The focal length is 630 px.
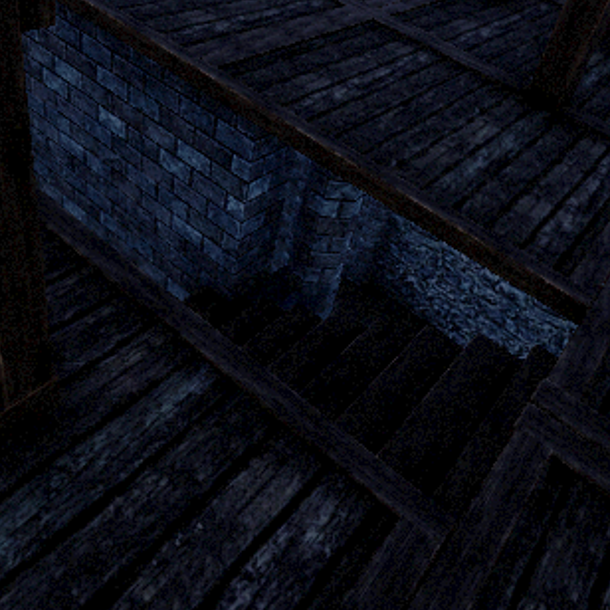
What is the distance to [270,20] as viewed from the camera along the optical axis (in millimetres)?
5043

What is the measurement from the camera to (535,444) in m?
2.57

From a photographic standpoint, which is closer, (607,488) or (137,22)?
(607,488)

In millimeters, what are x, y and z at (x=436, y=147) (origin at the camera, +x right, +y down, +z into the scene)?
(894, -1074, 4105)

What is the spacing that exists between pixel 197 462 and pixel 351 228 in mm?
3276

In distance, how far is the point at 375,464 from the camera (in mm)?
2397

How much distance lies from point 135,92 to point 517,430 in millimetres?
3830

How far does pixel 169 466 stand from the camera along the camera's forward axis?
2.31 metres

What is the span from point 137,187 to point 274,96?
1.85 m

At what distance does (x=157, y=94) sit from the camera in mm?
4730

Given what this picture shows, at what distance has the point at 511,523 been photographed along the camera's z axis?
7.63 ft

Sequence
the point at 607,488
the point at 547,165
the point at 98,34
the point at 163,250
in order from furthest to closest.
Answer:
the point at 163,250, the point at 98,34, the point at 547,165, the point at 607,488

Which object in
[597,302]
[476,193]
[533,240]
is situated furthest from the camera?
[476,193]

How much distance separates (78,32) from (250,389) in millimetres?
3839

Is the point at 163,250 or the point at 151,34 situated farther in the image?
the point at 163,250

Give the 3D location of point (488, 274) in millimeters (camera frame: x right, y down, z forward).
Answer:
(4458, -800, 15004)

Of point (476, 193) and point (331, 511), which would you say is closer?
point (331, 511)

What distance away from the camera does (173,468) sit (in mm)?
2306

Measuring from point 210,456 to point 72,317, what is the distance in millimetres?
832

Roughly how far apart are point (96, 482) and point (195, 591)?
0.48m

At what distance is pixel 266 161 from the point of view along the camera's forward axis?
459 centimetres

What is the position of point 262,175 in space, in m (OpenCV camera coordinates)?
(-0.30, -0.99, 4.67)

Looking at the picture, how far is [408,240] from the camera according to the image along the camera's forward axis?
52.7ft
